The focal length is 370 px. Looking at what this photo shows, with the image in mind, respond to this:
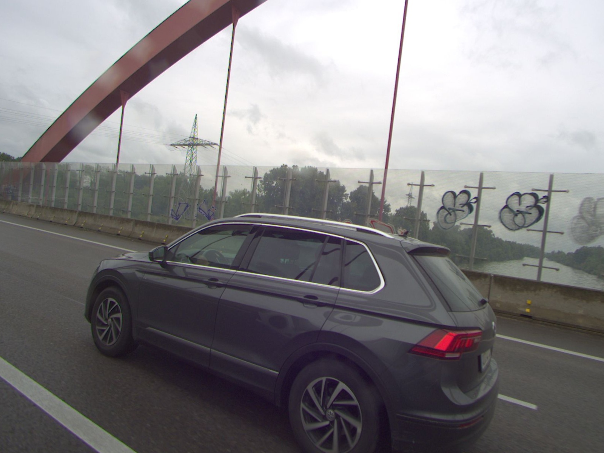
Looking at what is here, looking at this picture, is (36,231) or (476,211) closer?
(476,211)

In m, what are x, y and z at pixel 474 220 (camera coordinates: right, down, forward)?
(5.73, -0.18, 12.09)

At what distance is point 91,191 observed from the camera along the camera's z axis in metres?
25.5

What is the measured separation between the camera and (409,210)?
44.1 feet

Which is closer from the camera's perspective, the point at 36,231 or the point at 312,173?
the point at 36,231

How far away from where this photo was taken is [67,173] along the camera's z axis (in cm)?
2759

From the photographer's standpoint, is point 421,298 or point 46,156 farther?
point 46,156

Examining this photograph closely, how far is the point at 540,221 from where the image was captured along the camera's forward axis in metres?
11.1

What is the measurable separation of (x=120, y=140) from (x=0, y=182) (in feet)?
54.6

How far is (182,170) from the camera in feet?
67.2

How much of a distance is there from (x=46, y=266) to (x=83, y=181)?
20326 millimetres

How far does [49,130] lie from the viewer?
3102 centimetres

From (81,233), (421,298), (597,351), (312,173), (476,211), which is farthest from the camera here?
(312,173)

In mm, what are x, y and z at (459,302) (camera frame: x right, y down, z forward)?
(974, 453, 2249)

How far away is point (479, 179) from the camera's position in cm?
1215

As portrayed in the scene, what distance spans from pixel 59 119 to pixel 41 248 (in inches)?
904

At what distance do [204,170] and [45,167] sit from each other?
18.3 meters

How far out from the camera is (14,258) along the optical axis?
9.38m

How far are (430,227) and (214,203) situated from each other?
1238cm

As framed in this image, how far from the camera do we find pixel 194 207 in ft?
65.1

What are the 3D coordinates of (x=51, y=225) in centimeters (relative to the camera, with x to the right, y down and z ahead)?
(-1501, 0, 2303)

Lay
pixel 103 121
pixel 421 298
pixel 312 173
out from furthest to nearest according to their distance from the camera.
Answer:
1. pixel 312 173
2. pixel 103 121
3. pixel 421 298

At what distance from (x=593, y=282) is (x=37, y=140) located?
3779cm
